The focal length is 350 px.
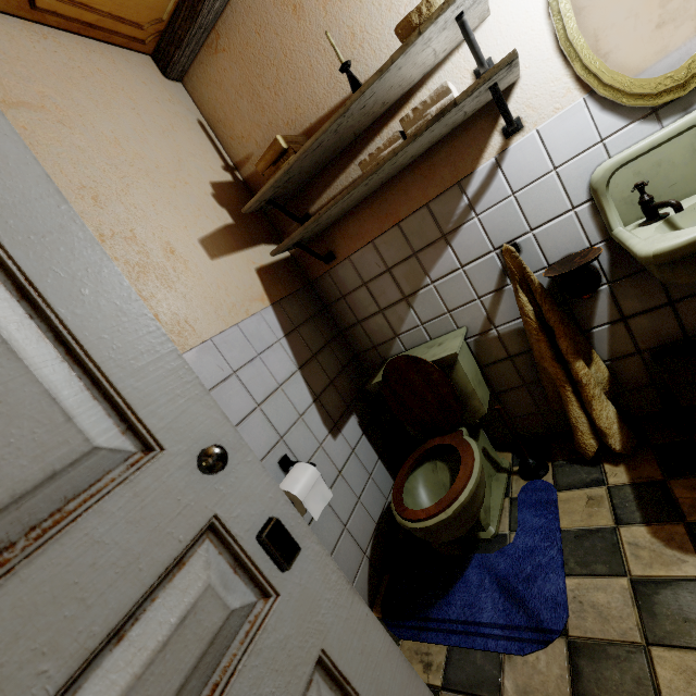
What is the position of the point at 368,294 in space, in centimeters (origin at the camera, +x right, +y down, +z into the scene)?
(12, -32, 208)

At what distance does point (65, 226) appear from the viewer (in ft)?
2.08

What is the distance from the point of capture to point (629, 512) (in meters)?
1.38

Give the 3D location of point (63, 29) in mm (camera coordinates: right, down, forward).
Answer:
(-1244, -1392, 1522)

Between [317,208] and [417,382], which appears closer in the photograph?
[417,382]

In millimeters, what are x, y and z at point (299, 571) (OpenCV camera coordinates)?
(-102, 472, 734)

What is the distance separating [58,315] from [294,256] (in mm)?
1690

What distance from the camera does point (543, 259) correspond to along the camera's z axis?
1.63 metres

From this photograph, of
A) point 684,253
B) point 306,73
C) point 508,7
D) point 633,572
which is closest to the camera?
point 684,253

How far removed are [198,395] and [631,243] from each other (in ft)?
4.77

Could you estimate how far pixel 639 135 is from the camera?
1321 mm

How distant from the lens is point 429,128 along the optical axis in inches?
51.0

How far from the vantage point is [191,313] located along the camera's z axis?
1.50 m

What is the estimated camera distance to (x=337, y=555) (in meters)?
1.62

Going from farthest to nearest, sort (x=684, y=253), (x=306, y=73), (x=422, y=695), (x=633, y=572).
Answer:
(x=306, y=73) > (x=633, y=572) > (x=684, y=253) > (x=422, y=695)

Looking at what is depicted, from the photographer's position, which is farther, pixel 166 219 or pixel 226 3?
pixel 226 3

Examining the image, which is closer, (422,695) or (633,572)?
(422,695)

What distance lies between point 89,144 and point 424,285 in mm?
1635

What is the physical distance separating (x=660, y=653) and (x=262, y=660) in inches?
45.6

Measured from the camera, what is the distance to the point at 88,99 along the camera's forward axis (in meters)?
1.50

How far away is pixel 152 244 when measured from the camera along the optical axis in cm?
148

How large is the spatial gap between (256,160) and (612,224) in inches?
71.3

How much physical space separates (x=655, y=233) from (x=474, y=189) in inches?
28.2
